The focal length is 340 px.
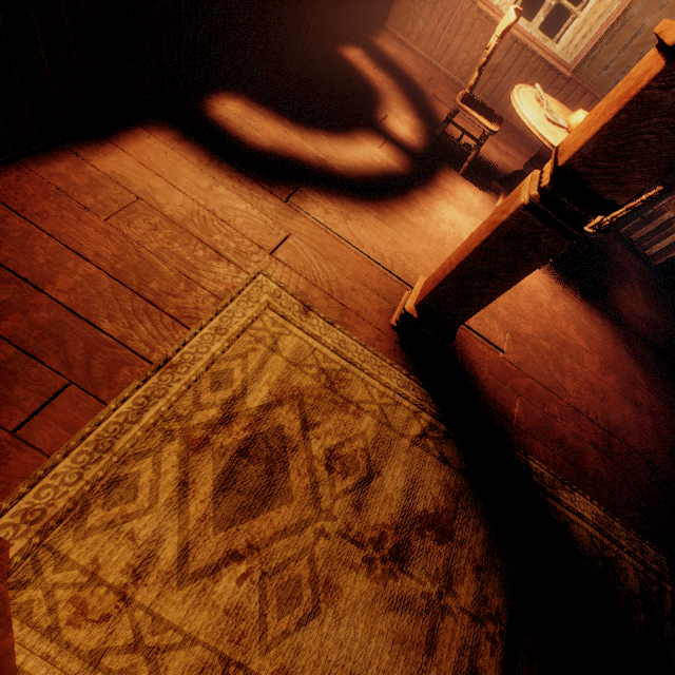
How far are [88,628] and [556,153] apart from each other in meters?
2.46

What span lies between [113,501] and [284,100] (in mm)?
3329

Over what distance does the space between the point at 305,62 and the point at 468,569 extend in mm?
4600

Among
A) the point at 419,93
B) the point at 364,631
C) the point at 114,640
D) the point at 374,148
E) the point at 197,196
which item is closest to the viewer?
the point at 114,640

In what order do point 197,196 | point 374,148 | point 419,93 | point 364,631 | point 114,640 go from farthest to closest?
1. point 419,93
2. point 374,148
3. point 197,196
4. point 364,631
5. point 114,640

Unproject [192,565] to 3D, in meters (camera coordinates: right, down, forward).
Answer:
(-0.54, 0.85, 1.25)

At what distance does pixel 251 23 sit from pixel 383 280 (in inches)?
91.2

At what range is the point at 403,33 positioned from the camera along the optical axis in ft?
16.8

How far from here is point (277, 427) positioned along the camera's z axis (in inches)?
63.8

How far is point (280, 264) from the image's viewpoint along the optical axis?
2143 millimetres

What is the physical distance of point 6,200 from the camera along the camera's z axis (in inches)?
65.4

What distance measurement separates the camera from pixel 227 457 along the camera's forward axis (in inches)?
58.0

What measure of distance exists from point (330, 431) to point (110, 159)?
2055 millimetres

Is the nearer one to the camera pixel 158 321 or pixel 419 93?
pixel 158 321

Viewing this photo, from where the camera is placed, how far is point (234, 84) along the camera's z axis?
9.48ft

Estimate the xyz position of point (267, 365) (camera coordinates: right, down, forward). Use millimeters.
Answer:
(-364, 145, 1751)

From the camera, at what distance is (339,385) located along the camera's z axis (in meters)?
1.86

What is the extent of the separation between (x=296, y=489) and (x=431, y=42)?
6.41m

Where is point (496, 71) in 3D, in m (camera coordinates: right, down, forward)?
(2.33, -3.91, 4.96)

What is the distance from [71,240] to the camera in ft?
5.55

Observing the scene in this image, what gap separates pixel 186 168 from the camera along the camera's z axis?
2221 millimetres

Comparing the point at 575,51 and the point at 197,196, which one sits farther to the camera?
the point at 575,51

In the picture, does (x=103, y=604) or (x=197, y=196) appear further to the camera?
(x=197, y=196)
